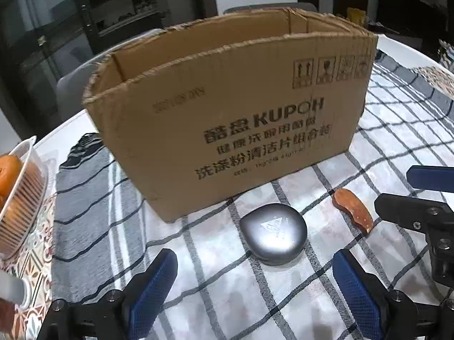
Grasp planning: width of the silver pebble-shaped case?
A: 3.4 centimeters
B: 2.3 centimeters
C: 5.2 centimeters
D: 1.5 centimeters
C
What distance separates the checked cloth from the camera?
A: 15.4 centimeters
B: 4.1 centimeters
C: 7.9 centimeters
A
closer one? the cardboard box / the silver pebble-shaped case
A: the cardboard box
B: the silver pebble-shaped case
A
